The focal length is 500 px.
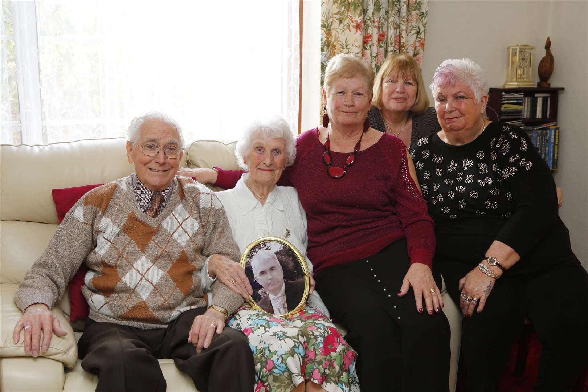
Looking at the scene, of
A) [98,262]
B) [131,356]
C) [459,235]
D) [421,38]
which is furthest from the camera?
[421,38]

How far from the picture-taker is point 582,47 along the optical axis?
347 cm

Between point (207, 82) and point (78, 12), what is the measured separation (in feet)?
2.64

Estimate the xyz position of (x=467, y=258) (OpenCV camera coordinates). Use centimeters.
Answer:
(72, 26, 208)

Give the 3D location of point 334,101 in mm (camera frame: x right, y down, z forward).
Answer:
(168, -397, 2092)

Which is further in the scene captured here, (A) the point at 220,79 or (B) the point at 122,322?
(A) the point at 220,79

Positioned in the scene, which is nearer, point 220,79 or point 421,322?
point 421,322

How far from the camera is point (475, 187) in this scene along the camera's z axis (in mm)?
2080

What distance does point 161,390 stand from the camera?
4.91 ft

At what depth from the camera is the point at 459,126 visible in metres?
2.10

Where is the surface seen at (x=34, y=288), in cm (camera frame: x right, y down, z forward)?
(-83, 30, 160)

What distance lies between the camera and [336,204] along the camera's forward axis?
2.05 meters

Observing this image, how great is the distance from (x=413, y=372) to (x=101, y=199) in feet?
4.15

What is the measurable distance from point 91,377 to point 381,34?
103 inches

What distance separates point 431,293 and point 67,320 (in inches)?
51.4

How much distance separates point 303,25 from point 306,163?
154cm

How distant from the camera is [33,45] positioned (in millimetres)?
2701

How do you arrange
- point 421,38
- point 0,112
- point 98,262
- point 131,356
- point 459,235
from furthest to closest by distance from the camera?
point 421,38 → point 0,112 → point 459,235 → point 98,262 → point 131,356

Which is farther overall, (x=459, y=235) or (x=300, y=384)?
(x=459, y=235)

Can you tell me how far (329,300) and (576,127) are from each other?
8.71ft

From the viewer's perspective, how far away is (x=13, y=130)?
2.75 metres

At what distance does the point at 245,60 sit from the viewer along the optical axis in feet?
10.5

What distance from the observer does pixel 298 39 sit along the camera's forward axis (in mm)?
3234
